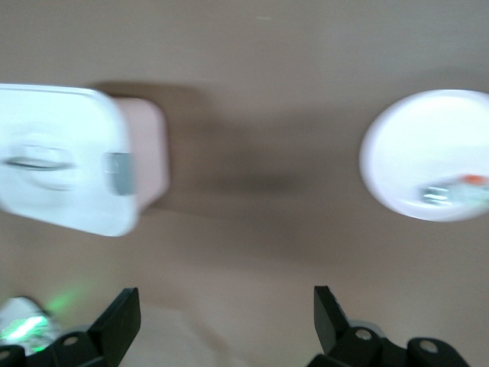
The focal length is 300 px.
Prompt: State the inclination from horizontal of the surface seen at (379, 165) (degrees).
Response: about 18°

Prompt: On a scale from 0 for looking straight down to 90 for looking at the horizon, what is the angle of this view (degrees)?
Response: about 29°

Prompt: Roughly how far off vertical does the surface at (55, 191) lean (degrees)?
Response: about 90°

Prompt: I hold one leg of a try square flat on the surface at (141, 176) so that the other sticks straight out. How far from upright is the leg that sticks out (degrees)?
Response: about 74°

